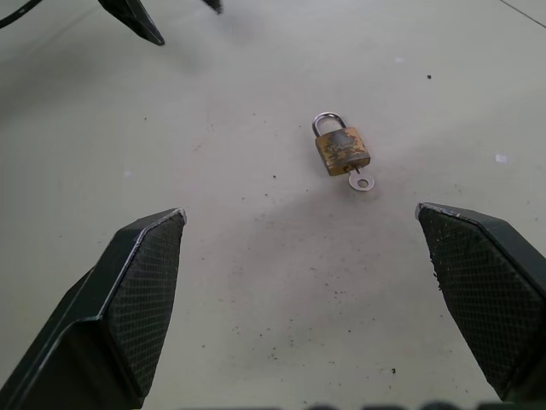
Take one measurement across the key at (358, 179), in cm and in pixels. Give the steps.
Actual size ≈ 1.5 cm
Endpoints: (349, 173), (371, 188)
Size in the image = √((371 − 349)² + (188 − 173)²) = 27 px
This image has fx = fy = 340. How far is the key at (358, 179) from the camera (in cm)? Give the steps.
Distance from the camera = focal length × actual size ÷ size in the image = 340 × 1.5 ÷ 27 = 18.9 cm
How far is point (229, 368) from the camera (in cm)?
14.1
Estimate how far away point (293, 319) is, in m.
0.152
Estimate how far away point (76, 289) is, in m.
0.061
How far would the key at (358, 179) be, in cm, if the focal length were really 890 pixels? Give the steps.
Distance from the camera = focal length × actual size ÷ size in the image = 890 × 1.5 ÷ 27 = 49.4 cm
